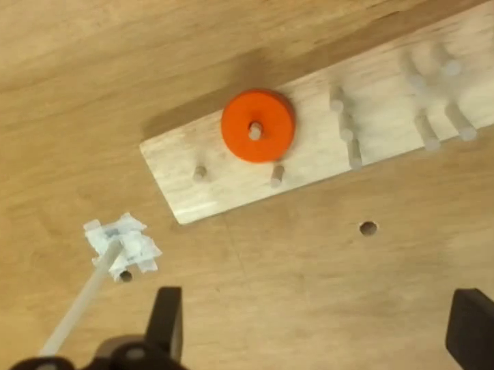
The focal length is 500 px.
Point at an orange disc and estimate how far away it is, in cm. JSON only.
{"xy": [274, 126], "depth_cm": 24.4}
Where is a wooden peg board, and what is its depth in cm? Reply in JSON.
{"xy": [314, 129], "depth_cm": 25.7}
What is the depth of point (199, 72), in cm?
26.2
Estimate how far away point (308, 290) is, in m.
0.319
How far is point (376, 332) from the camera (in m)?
0.326
